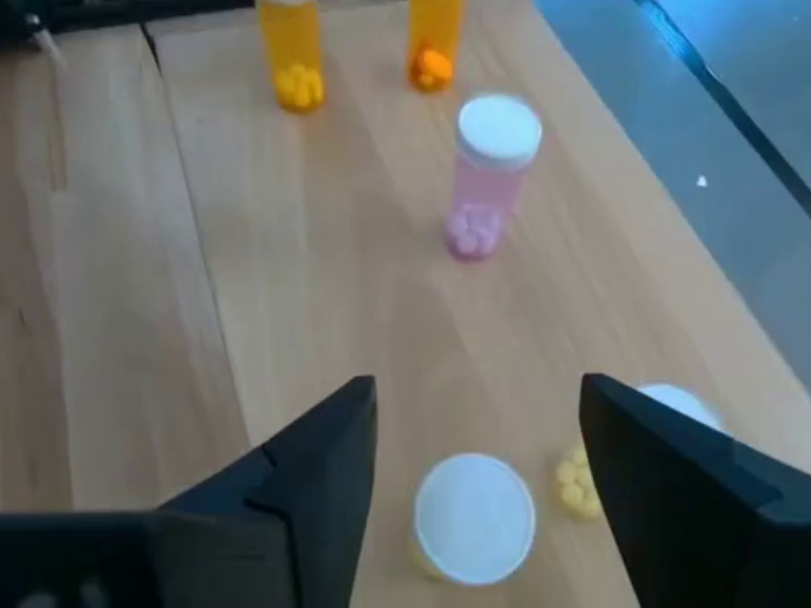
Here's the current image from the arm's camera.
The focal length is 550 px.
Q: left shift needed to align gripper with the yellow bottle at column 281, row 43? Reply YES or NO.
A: YES
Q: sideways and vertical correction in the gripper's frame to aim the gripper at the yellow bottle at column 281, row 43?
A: 73mm to the left, then 76mm up
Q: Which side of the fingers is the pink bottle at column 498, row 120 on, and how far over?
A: 9mm to the right
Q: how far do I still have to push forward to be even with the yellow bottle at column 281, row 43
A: 150mm
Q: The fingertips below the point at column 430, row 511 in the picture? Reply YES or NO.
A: NO
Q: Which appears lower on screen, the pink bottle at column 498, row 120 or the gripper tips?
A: the gripper tips
